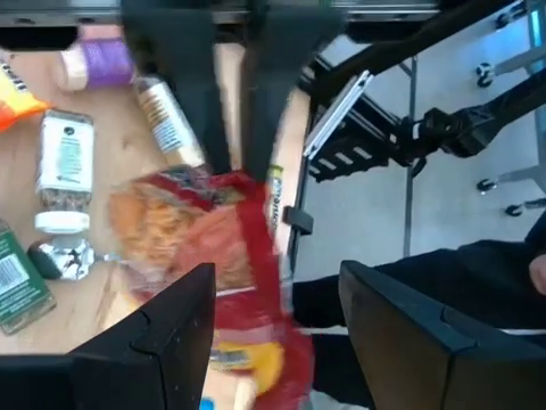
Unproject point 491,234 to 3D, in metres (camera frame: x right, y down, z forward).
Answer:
(1.902, 0.255, 3.376)

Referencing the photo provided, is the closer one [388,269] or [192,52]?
[192,52]

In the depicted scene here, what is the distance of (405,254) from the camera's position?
7.877 feet

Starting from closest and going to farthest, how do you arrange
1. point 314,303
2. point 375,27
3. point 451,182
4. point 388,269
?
point 375,27
point 388,269
point 314,303
point 451,182

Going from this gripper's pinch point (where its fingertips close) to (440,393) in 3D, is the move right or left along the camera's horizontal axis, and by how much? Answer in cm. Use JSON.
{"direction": "right", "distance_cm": 2.8}

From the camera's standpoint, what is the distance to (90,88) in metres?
0.374

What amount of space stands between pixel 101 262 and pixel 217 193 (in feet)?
0.890

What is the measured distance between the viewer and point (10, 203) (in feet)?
1.012

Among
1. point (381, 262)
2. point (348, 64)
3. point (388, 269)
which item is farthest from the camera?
point (381, 262)

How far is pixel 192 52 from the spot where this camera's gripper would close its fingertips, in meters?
0.075

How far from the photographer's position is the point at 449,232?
286.1cm

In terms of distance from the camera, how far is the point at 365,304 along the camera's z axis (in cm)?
9.0

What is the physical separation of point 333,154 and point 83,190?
0.534 m

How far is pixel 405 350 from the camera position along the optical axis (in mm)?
73

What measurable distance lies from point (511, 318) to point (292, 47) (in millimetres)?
770

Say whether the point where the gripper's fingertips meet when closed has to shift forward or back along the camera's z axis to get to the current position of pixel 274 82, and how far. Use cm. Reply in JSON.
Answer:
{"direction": "forward", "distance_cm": 2.1}

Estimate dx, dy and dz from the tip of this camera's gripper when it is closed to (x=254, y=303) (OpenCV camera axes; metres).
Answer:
(-0.007, 0.015, 0.022)

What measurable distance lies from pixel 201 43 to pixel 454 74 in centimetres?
390.0

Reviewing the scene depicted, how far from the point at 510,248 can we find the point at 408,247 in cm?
172.7

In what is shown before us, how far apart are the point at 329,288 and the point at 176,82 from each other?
3.348ft

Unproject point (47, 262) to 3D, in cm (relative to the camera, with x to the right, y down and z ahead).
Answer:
(-20.6, 5.2, 31.6)

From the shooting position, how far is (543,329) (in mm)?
685

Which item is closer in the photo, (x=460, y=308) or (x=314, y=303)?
(x=460, y=308)

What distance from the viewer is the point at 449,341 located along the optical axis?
63 mm

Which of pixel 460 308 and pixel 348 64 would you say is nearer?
pixel 348 64

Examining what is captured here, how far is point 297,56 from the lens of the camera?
0.128 metres

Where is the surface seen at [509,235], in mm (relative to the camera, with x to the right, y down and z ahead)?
(2207, 285, 3643)
